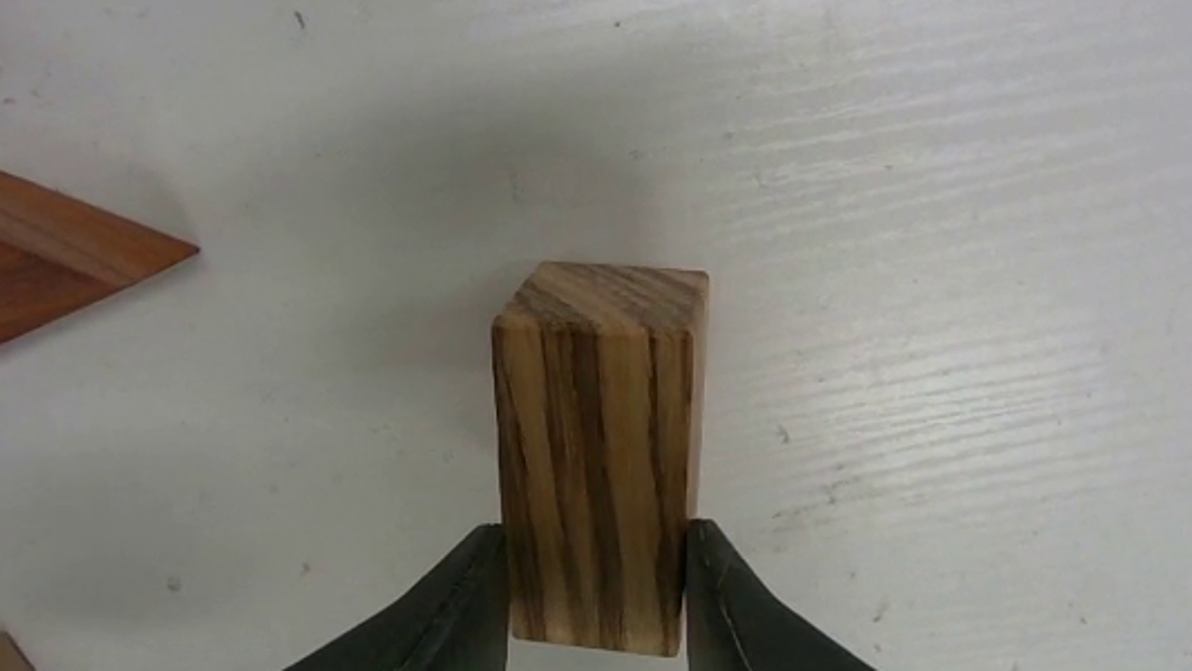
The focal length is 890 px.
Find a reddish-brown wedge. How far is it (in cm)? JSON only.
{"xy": [14, 262], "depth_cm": 14.4}
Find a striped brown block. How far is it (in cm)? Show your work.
Position in the image: (598, 439)
Edges: (500, 453), (696, 463)
Size in pixels = sqrt((696 - 500)**2 + (463 - 453)**2) = 196 px
Actual size ~ 3.1 cm
Distance from the camera = focal length * actual size / size in pixels = 890 * 3.1 / 196 = 14.1 cm
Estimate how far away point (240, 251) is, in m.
0.17
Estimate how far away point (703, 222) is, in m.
0.17
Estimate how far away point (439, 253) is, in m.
0.17
